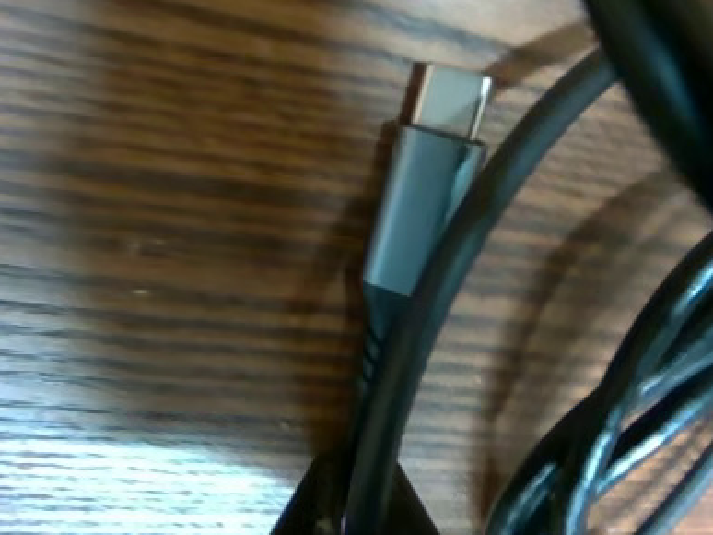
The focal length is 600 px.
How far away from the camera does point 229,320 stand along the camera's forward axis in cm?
8.1

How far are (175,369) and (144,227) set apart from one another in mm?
21

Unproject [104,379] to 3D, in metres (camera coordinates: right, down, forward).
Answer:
(-0.034, 0.015, 0.082)

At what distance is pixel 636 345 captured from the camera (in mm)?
90

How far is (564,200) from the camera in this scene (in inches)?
3.26

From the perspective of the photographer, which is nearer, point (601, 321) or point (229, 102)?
point (229, 102)

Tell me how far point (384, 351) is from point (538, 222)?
0.028 metres

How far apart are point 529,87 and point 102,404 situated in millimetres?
71

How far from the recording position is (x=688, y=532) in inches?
4.74

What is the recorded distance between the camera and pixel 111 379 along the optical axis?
3.23 inches

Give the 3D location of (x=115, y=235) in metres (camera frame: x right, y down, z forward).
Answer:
(-0.030, -0.004, 0.074)

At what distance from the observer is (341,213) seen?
7.8cm

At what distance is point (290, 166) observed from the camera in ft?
0.243

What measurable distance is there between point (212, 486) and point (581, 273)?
0.065 metres

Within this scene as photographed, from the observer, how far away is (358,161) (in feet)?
0.247

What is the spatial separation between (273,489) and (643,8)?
8.2 centimetres

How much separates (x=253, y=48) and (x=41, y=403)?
0.055m

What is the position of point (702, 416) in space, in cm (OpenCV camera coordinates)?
(5.9, 2.5, 10.0)

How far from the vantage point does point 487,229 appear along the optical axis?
0.075 m

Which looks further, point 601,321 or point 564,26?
point 601,321
